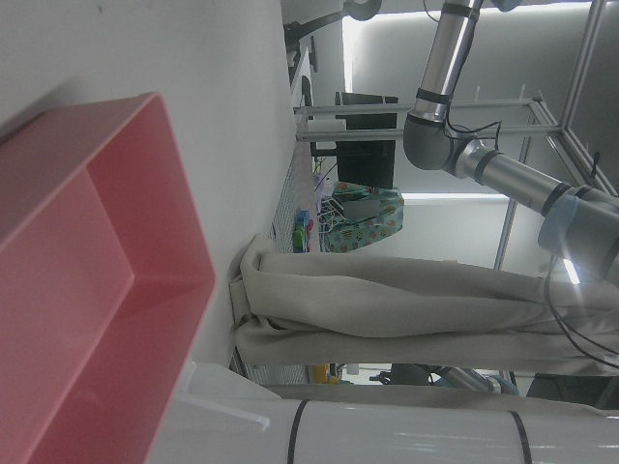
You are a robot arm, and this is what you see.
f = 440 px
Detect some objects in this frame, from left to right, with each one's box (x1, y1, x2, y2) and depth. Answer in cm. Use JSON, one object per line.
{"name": "pink plastic box", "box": [0, 94, 215, 464], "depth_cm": 48.7}
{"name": "beige cloth", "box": [230, 236, 619, 375], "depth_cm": 86.2}

